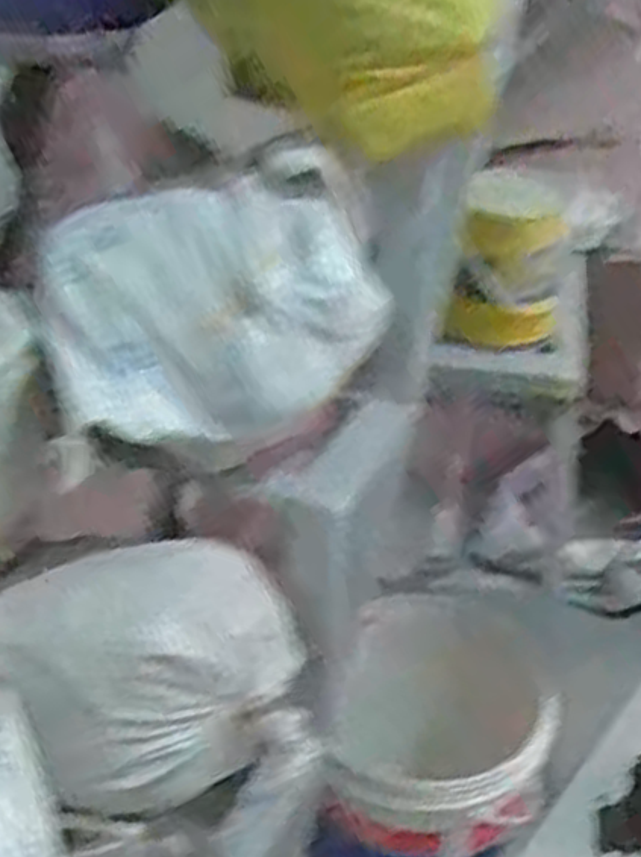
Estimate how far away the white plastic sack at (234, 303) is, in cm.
85.9
